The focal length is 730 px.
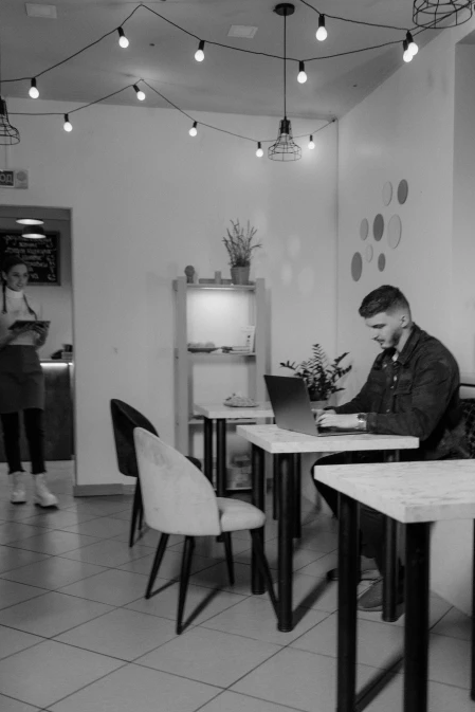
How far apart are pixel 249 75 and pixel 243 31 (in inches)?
29.4

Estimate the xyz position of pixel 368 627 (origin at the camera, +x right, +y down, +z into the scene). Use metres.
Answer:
(0.54, 1.13, 3.02)

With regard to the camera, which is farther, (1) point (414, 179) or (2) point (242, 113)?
(2) point (242, 113)

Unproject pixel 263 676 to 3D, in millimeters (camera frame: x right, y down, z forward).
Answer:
(93, 1134, 2577)

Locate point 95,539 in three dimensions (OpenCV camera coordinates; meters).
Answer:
(-0.87, 1.12, 4.46)

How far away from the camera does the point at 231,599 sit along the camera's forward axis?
3.37m

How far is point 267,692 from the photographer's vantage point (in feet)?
8.07

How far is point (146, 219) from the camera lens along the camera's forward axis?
5.89 metres

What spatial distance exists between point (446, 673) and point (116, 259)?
414cm

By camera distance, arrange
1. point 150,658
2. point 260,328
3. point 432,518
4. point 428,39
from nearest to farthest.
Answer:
1. point 432,518
2. point 150,658
3. point 428,39
4. point 260,328

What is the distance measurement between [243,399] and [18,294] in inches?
75.4

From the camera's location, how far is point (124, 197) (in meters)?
5.84

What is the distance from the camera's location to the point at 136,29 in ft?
14.5

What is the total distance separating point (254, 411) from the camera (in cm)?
435

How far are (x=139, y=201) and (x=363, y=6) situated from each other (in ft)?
7.92

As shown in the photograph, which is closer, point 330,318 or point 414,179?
point 414,179

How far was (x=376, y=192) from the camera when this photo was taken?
17.7 feet

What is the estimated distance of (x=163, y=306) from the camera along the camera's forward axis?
5949 mm

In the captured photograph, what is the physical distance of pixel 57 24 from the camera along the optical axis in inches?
172

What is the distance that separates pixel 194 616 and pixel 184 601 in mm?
206

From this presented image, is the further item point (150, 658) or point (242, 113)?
point (242, 113)

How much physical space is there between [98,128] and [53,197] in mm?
665

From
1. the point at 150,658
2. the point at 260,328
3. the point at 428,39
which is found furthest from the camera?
the point at 260,328
